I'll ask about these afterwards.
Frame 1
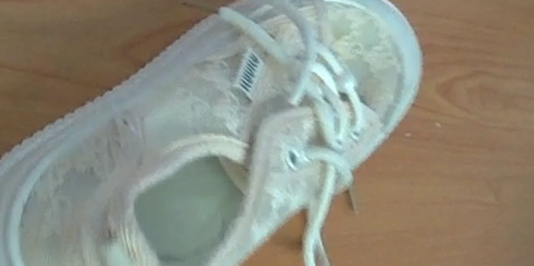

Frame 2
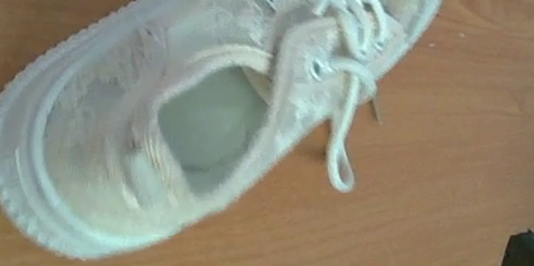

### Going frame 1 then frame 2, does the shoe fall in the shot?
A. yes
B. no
B

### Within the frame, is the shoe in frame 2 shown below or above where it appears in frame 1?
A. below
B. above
B

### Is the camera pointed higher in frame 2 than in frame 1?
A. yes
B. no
B

